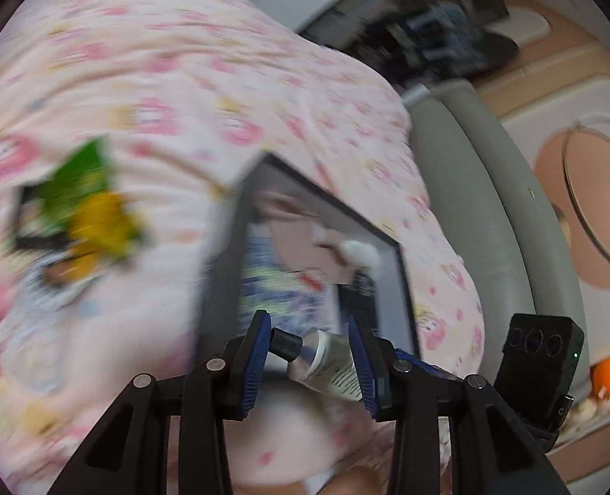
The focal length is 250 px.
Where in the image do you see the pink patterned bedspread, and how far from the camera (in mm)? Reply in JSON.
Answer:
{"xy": [186, 88], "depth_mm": 311}

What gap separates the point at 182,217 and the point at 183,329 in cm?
12.3

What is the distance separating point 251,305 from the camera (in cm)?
24.3

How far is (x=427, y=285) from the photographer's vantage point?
510 millimetres

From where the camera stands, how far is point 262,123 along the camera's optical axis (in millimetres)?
414

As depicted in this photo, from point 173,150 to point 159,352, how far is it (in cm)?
22.9

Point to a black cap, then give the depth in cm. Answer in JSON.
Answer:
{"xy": [286, 345], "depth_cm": 12.2}

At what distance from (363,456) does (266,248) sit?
1.162ft

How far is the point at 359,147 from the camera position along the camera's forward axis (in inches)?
24.40

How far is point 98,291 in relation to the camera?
0.542 ft

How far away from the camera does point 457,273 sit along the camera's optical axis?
22.93 inches

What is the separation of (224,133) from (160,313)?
0.899ft

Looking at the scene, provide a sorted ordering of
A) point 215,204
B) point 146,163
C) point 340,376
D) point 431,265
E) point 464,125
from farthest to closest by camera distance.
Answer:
point 464,125 → point 431,265 → point 215,204 → point 146,163 → point 340,376

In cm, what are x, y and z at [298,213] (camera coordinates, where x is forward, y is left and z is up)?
(32.0, 0.9, 4.3)

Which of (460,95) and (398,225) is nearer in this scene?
(398,225)

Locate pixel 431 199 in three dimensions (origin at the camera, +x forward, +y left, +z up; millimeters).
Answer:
(873, -485, 188)

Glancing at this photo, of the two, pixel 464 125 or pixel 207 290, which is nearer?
pixel 207 290

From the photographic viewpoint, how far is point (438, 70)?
136.7 cm

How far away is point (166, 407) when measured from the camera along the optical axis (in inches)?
2.39
